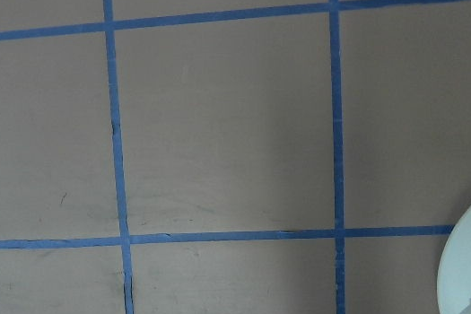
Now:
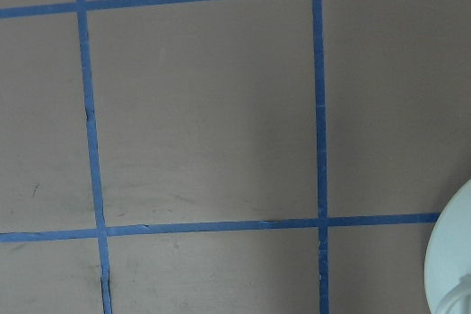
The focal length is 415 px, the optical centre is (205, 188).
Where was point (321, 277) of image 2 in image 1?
[337, 287]
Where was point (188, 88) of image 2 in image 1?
[210, 103]
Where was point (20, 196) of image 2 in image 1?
[48, 204]
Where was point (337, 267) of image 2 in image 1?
[353, 277]
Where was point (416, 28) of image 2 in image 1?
[431, 46]
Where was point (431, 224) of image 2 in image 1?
[446, 236]
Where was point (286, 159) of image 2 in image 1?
[304, 171]
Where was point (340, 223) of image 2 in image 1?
[356, 234]
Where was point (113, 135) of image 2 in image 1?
[137, 148]
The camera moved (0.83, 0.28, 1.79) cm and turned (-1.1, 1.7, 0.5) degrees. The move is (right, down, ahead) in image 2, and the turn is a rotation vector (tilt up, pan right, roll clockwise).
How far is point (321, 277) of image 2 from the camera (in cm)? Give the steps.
In image 1: (337, 287)
Lens distortion: small
With the camera's turn undone = (337, 287) rotated by (1.1, -1.7, -0.5) degrees = (324, 277)
Shift in x = 324 - 321 = 3 px, too small to triangulate
Depth ~ 44.6 cm
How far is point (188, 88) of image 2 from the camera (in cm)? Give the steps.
In image 1: (210, 103)
Lens distortion: small
With the camera's turn undone = (210, 103) rotated by (1.1, -1.7, -0.5) degrees = (197, 95)
Shift in x = 197 - 188 = 9 px, too small to triangulate
Depth ~ 43.1 cm
